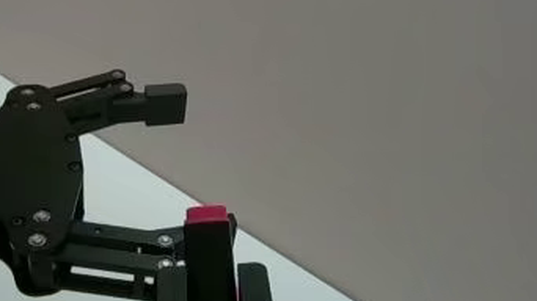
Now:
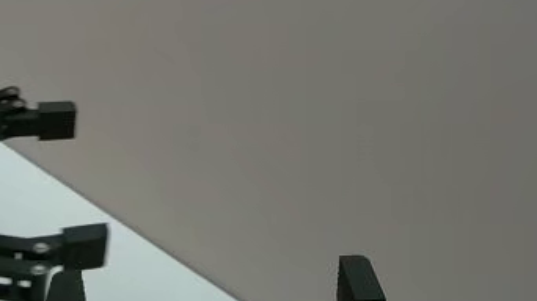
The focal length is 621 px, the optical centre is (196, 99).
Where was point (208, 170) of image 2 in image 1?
[311, 156]
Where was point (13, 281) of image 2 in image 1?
[136, 277]
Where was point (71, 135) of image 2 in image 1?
[181, 120]
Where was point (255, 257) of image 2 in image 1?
[365, 249]
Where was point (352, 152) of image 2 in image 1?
[478, 135]
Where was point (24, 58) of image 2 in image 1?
[111, 46]
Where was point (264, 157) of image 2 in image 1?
[375, 142]
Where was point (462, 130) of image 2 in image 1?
out of view
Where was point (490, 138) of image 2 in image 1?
out of view
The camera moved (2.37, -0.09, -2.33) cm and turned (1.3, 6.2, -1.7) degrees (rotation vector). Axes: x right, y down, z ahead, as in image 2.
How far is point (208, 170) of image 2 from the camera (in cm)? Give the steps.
Same point in image 1: (311, 156)
Lens distortion: small
With the camera's turn undone = (311, 156) rotated by (-1.3, -6.2, 1.7) degrees = (241, 172)
Parallax in x = 241 - 208 = 33 px
Pixels from centre = 241 - 196 = 45 px
Depth = (focal length * move right - pixels from centre * move ahead) / parallax = (621 * 2.37 - 45 * (-2.33)) / 33 = (1471.77 - (-104.85)) / 33 = 1576.62 / 33 = 47.8 cm
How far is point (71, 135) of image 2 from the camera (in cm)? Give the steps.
Same point in image 1: (181, 120)
Lens distortion: small
With the camera's turn undone = (181, 120) rotated by (-1.3, -6.2, 1.7) degrees = (112, 133)
Parallax in x = 112 - 71 = 41 px
Pixels from centre = 112 - 196 = -84 px
Depth = (focal length * move right - pixels from centre * move ahead) / parallax = (621 * 2.37 - (-84) * (-2.33)) / 41 = (1471.77 - 195.72) / 41 = 1276.05 / 41 = 31.1 cm
